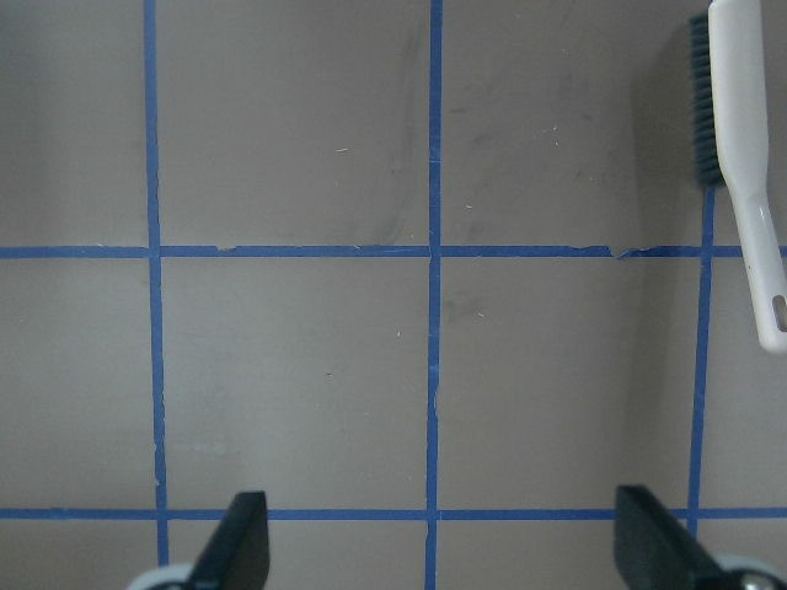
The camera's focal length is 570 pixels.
How far does the hand need to go straight ahead to be even with the brush handle at (753, 214)?
Answer:
289 mm
If the end effector should aim straight at the brush handle at (753, 214), what in-plane move is needed?
Answer:
259 mm to the right; 92 mm up
